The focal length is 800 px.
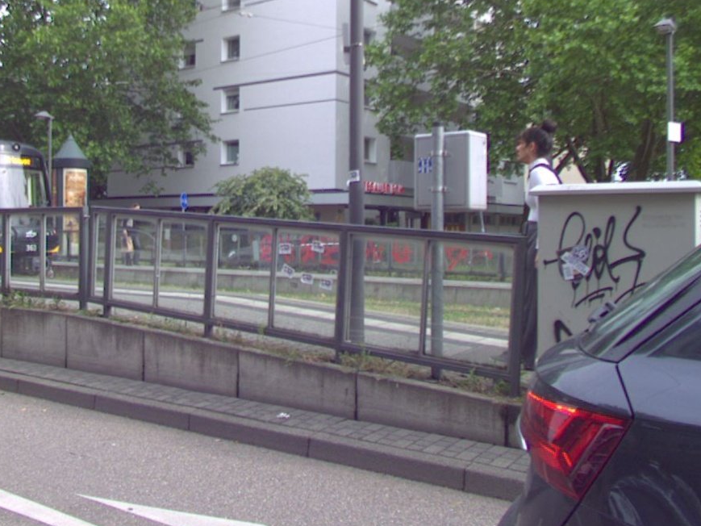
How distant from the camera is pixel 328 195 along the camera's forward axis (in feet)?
124

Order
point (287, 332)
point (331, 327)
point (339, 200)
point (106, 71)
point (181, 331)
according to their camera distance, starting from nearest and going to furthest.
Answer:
point (287, 332)
point (181, 331)
point (331, 327)
point (106, 71)
point (339, 200)

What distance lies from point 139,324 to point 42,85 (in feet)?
109

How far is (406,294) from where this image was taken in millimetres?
15014

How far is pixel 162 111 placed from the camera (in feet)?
127

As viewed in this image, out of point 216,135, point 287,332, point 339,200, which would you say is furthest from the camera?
point 216,135

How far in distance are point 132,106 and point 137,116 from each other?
2.96ft

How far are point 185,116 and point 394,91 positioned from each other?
396 inches

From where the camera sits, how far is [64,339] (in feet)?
22.8

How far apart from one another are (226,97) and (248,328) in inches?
1531

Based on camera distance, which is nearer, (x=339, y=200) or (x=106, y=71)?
(x=106, y=71)

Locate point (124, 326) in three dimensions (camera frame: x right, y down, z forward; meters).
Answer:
(-1.87, 0.52, 6.53)

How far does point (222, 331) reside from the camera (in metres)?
6.28

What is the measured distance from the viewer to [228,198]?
3495cm

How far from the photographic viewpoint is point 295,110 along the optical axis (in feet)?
133

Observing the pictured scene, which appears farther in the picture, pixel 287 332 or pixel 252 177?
pixel 252 177

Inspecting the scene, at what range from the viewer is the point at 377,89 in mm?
35182

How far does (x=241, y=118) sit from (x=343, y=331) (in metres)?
37.7

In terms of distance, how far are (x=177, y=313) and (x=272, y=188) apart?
27.6 meters

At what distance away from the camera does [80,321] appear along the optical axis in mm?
6813

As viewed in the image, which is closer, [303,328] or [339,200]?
[303,328]

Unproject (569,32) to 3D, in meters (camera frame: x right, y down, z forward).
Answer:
(6.58, -6.88, 25.95)

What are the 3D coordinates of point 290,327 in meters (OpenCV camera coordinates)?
(-0.46, 0.48, 6.15)
